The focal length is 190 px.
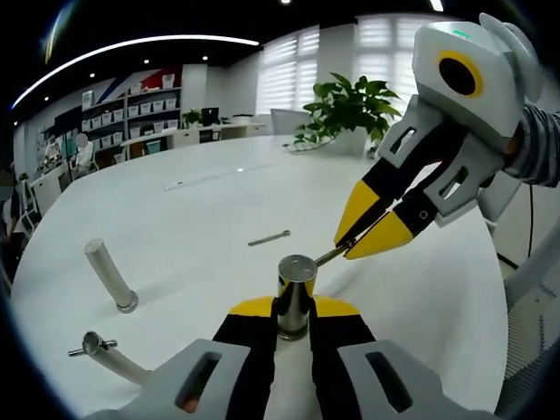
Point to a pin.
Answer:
(295, 280)

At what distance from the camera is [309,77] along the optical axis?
2.654 meters

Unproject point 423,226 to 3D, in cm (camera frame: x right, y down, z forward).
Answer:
(8.5, 1.0, 9.1)

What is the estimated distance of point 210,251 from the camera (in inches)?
7.68

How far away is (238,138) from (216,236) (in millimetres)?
3185

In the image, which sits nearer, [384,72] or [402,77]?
[402,77]

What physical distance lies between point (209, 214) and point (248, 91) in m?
4.731

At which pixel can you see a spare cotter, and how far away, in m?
(270, 237), 0.222 m

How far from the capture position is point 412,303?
129 millimetres

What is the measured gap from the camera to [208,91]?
4168mm

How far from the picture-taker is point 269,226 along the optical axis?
0.242m

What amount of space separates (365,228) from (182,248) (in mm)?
188

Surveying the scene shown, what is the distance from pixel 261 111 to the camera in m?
3.789

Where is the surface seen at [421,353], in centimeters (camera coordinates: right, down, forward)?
(10.5, 10.9, 8.3)

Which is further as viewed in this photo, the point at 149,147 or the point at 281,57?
the point at 149,147

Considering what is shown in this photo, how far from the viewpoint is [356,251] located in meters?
0.117

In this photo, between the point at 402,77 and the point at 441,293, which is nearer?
the point at 441,293

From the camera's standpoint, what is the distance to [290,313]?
0.335 ft

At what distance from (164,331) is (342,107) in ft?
2.673
